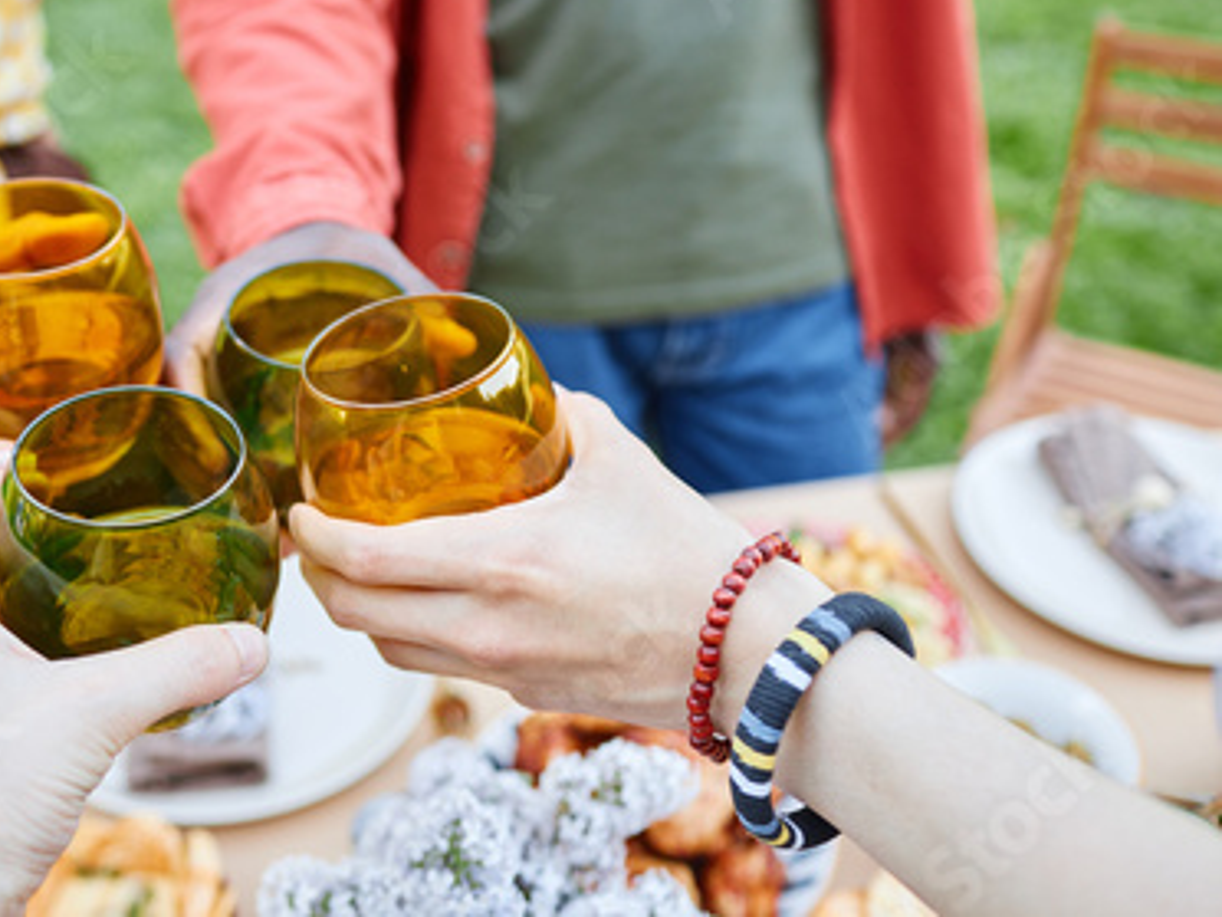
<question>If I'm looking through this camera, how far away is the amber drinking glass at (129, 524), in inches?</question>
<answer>About 26.5 in from the camera.</answer>
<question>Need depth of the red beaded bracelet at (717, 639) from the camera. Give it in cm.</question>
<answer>Its depth is about 71.8 cm.</answer>
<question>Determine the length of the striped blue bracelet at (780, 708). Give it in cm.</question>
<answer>It's about 8.3 cm long.</answer>
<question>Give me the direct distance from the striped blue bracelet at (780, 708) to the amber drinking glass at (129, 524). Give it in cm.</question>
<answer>Estimated: 21.6 cm.</answer>
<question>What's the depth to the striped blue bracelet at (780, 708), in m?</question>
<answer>Around 0.708 m.</answer>
